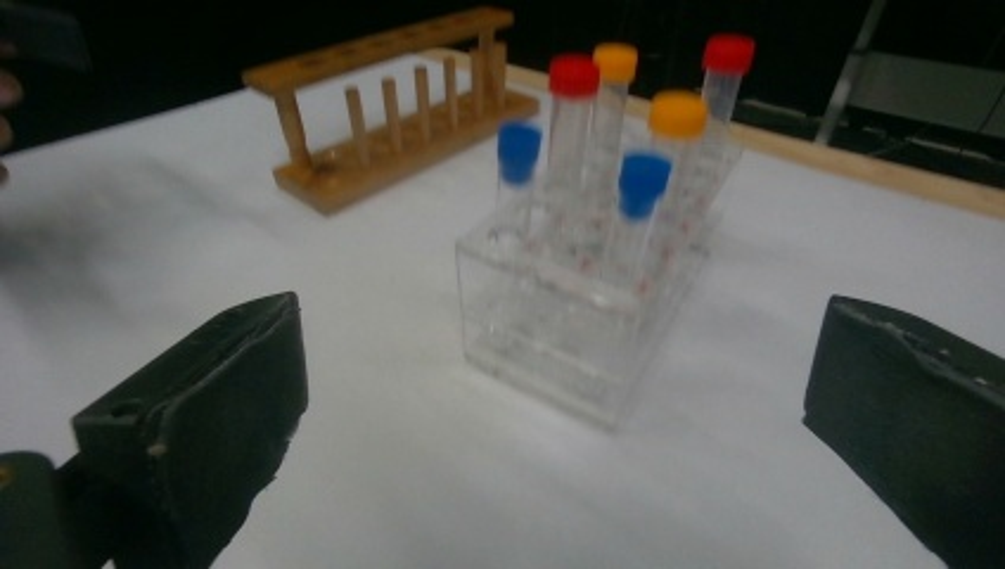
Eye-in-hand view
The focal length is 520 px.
length (the blue cap seen at (517, 133)): 2 centimeters
